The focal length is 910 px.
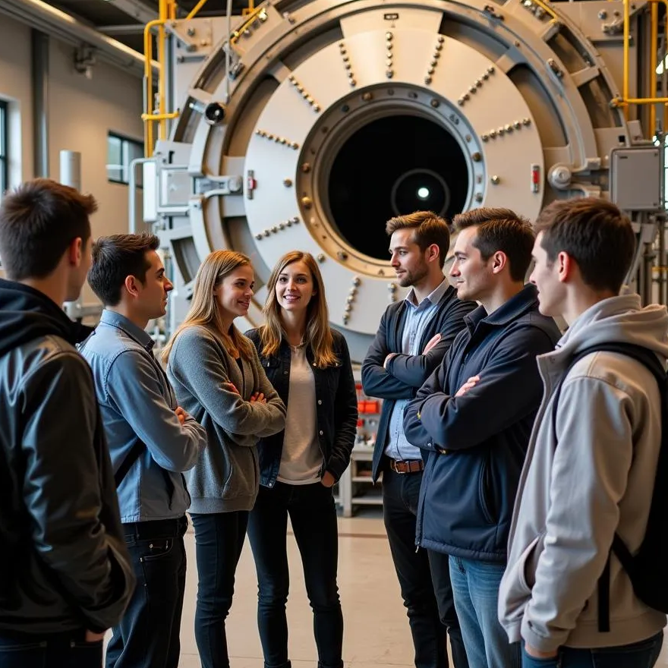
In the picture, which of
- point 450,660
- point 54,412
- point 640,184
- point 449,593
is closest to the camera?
point 54,412

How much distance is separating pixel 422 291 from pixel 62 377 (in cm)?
162

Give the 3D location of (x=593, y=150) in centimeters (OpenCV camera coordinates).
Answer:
(116, -82, 409)

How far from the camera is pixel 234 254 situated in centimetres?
278

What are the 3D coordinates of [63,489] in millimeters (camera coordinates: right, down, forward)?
(-431, 248, 1444)

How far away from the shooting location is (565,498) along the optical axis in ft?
4.85

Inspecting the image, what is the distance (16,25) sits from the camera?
27.9 ft

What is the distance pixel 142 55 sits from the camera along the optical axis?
32.6 ft

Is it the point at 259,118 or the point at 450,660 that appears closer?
the point at 450,660

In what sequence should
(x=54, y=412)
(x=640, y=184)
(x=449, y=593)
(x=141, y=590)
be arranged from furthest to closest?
1. (x=640, y=184)
2. (x=449, y=593)
3. (x=141, y=590)
4. (x=54, y=412)

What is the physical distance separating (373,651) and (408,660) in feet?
0.46

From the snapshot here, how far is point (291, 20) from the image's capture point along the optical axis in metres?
4.34

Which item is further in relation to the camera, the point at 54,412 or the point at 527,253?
the point at 527,253

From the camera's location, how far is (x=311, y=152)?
4366 mm

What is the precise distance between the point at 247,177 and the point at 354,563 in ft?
6.21

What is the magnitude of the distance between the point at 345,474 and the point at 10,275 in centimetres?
340

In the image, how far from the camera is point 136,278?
2.21 m

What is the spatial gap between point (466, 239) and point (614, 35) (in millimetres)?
2446

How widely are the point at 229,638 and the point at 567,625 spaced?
7.12 ft

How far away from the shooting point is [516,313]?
211 cm

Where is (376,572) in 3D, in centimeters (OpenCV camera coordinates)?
(19, 108, 412)

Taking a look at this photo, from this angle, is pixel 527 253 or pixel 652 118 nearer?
pixel 527 253

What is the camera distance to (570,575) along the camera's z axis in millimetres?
1459
